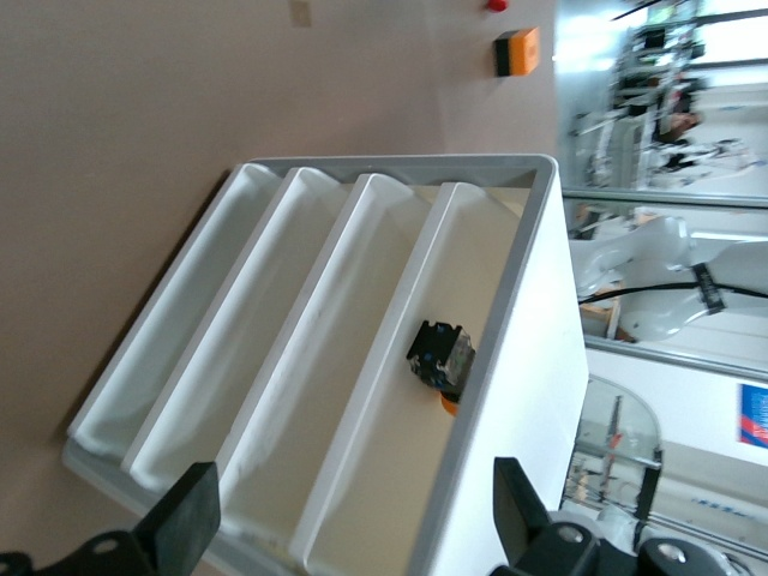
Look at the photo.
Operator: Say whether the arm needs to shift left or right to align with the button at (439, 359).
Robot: Right!
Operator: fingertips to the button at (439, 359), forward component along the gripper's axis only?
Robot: Looks like 139mm.
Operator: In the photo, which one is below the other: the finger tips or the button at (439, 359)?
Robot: In the photo, the finger tips are below the button at (439, 359).
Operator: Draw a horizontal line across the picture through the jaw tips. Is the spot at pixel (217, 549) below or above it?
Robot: In the picture, the spot at pixel (217, 549) is below the jaw tips.
